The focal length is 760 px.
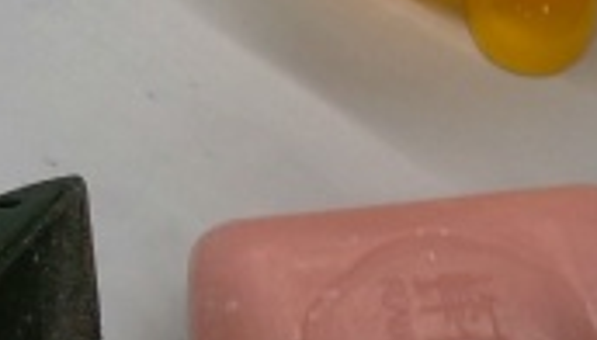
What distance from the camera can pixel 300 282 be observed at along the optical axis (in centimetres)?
11.7

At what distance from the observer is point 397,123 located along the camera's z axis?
17.1 centimetres

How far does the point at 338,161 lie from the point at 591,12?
0.071 m

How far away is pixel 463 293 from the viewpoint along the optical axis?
0.376ft

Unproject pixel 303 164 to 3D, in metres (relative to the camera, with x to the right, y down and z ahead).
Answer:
(0.001, -0.001, 0.165)

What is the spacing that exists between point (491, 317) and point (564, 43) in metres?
0.087

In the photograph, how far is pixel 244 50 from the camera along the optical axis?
7.29 inches

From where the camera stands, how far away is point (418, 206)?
12.5cm

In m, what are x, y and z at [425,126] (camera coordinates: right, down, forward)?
(0.029, -0.010, 0.170)

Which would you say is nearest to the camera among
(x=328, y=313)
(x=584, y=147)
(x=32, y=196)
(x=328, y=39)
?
(x=32, y=196)

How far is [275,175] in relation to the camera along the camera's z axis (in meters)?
0.164

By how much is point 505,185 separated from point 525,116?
20mm

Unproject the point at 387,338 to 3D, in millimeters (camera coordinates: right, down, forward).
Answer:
(13, 25, 111)

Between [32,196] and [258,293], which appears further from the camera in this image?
[258,293]

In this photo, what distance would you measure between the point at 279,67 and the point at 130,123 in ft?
0.122

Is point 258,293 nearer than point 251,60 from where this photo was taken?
Yes

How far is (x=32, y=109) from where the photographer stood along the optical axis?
17.7 cm

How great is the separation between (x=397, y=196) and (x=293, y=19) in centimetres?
5.8

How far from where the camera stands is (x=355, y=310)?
0.114 metres

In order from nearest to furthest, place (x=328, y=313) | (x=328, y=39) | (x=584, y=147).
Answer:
(x=328, y=313) < (x=584, y=147) < (x=328, y=39)

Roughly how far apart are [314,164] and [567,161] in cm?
5.6

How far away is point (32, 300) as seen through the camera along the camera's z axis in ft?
0.271
